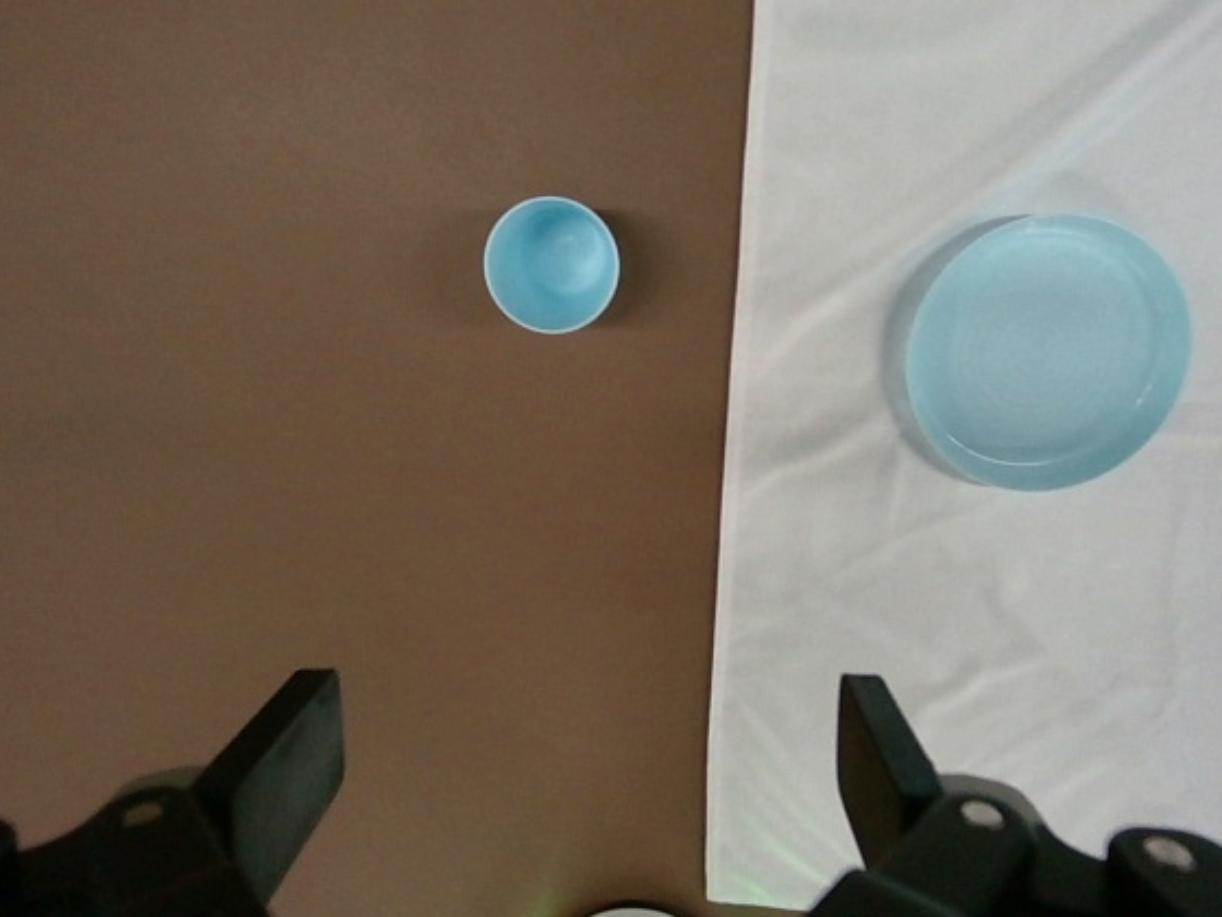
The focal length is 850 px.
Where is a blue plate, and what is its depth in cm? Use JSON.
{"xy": [1046, 350], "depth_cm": 55.9}
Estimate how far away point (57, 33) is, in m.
0.53
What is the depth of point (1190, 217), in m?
0.54
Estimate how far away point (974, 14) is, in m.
0.51
